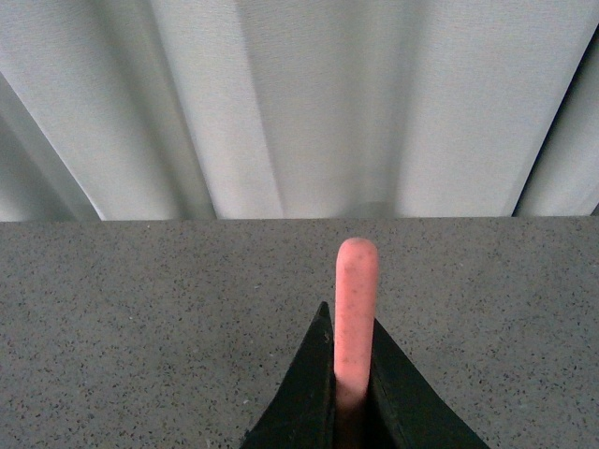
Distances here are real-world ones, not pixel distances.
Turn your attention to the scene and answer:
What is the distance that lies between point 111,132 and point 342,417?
12.41 inches

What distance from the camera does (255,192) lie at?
0.351 metres

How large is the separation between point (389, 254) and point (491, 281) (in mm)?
85

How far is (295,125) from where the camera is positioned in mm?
293

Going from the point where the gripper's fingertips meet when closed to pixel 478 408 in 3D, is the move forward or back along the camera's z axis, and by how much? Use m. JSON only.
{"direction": "forward", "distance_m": 0.141}

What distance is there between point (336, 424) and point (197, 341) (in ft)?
0.772

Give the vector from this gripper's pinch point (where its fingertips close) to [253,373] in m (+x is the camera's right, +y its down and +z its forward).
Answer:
(-0.042, 0.082, 0.168)

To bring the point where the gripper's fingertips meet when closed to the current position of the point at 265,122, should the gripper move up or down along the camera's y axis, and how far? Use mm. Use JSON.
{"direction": "up", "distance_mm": 104}

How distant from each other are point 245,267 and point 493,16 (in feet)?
0.853

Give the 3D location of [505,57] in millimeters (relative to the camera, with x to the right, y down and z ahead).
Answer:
(137, -115, 246)

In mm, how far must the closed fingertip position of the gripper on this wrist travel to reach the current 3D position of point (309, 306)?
207

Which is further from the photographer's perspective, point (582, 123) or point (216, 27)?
point (582, 123)

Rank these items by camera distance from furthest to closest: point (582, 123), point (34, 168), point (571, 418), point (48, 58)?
point (34, 168) > point (582, 123) > point (48, 58) > point (571, 418)

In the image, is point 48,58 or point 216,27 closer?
point 216,27

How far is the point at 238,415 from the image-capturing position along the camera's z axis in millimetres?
249

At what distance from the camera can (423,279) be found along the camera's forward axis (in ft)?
1.025

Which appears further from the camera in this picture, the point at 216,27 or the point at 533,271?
the point at 533,271

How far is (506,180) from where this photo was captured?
0.324m

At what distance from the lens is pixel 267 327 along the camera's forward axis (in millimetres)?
293

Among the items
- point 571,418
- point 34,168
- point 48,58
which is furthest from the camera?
point 34,168

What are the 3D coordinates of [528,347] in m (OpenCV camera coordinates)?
(0.165, 0.086, 0.266)

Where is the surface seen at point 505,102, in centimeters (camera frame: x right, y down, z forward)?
(15.0, -9.3, 27.0)

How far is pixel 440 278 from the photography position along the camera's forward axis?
31.2 centimetres

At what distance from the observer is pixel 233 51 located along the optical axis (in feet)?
0.799

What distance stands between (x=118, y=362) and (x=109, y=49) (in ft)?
0.780

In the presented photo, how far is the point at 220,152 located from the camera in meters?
0.325

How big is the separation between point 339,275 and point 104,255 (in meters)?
0.344
